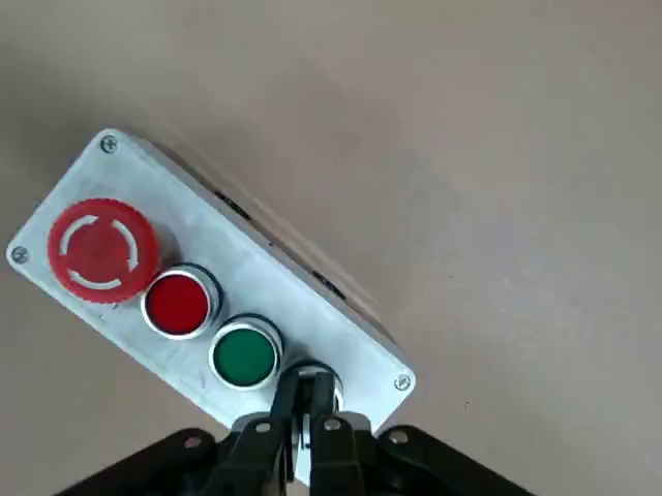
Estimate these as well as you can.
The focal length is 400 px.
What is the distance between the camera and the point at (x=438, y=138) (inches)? 9.0
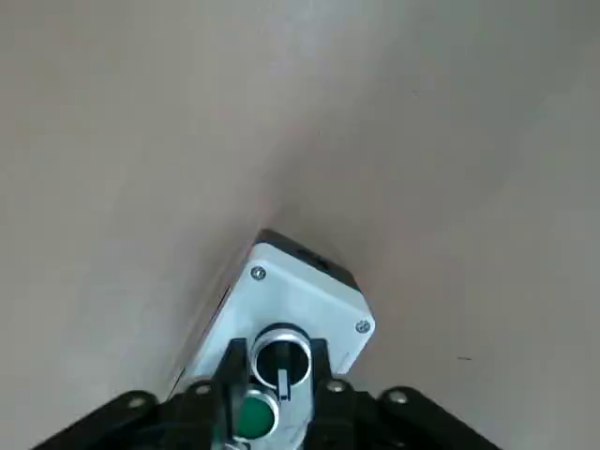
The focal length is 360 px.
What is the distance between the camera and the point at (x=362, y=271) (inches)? 9.5
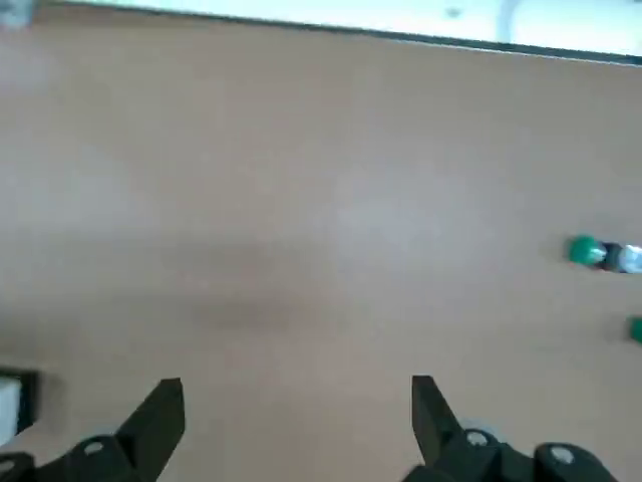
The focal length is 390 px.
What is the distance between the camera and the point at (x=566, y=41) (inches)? 18.8
